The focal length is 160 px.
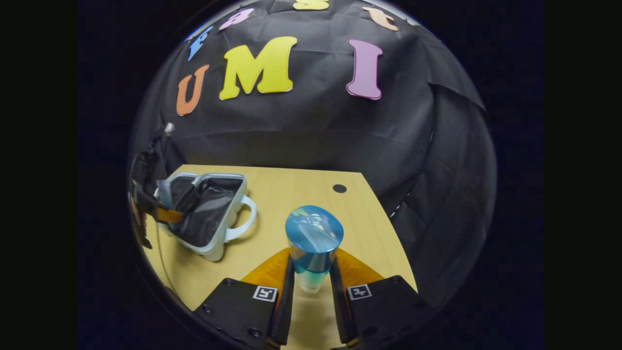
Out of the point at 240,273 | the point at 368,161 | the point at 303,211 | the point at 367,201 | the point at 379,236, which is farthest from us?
the point at 368,161

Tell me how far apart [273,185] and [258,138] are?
265mm

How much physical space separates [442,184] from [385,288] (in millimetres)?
934

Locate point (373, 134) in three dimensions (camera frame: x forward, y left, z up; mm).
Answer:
(666, -310, 292)

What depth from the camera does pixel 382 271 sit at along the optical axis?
33.2 cm

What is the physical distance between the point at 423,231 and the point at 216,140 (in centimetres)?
132.2

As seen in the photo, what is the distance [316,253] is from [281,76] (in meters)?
0.71

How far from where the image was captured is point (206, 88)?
50.7cm

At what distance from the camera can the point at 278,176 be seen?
27.15 inches

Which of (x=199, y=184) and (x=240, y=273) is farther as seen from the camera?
(x=199, y=184)

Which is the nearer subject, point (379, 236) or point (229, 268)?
point (229, 268)

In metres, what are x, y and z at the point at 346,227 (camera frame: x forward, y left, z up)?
(0.466, -0.119, -0.130)

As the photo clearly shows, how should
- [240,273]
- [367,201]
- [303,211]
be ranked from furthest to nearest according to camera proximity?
[367,201]
[240,273]
[303,211]

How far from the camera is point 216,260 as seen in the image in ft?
1.02

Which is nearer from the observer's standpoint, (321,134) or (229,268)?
(229,268)

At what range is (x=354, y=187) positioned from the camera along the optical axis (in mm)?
656

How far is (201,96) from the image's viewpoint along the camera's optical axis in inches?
20.80

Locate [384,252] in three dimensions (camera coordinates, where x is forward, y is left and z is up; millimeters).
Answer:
(386, -217, -202)

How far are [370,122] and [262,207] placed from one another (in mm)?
609

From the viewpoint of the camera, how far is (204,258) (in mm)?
316

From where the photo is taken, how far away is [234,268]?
1.033ft

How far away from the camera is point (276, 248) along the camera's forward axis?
38.4 cm

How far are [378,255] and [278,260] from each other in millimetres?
370
